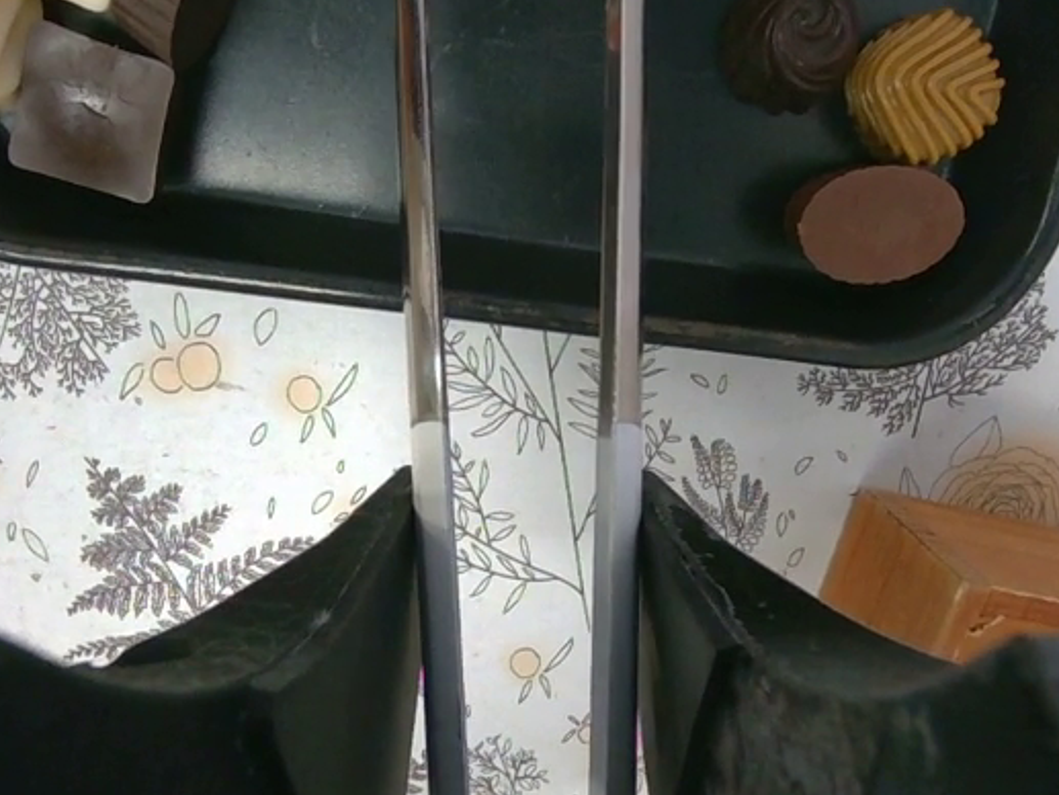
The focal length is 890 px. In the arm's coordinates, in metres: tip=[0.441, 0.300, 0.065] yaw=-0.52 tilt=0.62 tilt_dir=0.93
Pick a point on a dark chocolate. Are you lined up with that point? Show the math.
Dark chocolate: pixel (793, 33)
Spot straight below the gripper: (509, 396)
Error right in the image ≈ 0.057 m
Error up in the image ≈ 0.078 m
Image right, in the arm's axes = (cos(yaw), sin(yaw)) = (cos(-0.52), sin(-0.52)) = (0.868, -0.497)
Image up, in the arm's axes = (-sin(yaw), cos(yaw)) = (0.497, 0.868)
Move = error right * image right + error up * image up = 0.057 * (0.868, -0.497) + 0.078 * (0.497, 0.868) = (0.088, 0.039) m
Target = tip + move = (0.441, 0.300) + (0.088, 0.039) = (0.529, 0.339) m
Length of the move = sqrt(0.088^2 + 0.039^2) = 0.096 m
Lined up (within 0.02 m)? 0.096 >= 0.02, so no
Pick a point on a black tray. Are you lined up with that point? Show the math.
Black tray: pixel (267, 218)
Spot straight below the gripper: (509, 396)
Error right in the image ≈ -0.049 m
Error up in the image ≈ 0.042 m
Image right, in the arm's axes = (cos(yaw), sin(yaw)) = (cos(-0.52), sin(-0.52)) = (0.868, -0.497)
Image up, in the arm's axes = (-sin(yaw), cos(yaw)) = (0.497, 0.868)
Move = error right * image right + error up * image up = -0.049 * (0.868, -0.497) + 0.042 * (0.497, 0.868) = (-0.022, 0.061) m
Target = tip + move = (0.441, 0.300) + (-0.022, 0.061) = (0.419, 0.361) m
Length of the move = sqrt((-0.022)^2 + 0.061^2) = 0.065 m
Lined up (within 0.02 m)? 0.065 >= 0.02, so no
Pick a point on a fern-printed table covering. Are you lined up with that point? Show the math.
Fern-printed table covering: pixel (44, 447)
Spot straight below the gripper: (509, 396)
Error right in the image ≈ -0.107 m
Error up in the image ≈ -0.009 m
Image right, in the arm's axes = (cos(yaw), sin(yaw)) = (cos(-0.52), sin(-0.52)) = (0.868, -0.497)
Image up, in the arm's axes = (-sin(yaw), cos(yaw)) = (0.497, 0.868)
Move = error right * image right + error up * image up = -0.107 * (0.868, -0.497) + (-0.009) * (0.497, 0.868) = (-0.097, 0.045) m
Target = tip + move = (0.441, 0.300) + (-0.097, 0.045) = (0.344, 0.345) m
Length of the move = sqrt((-0.097)^2 + 0.045^2) = 0.107 m
Lined up (within 0.02 m)? 0.107 >= 0.02, so no
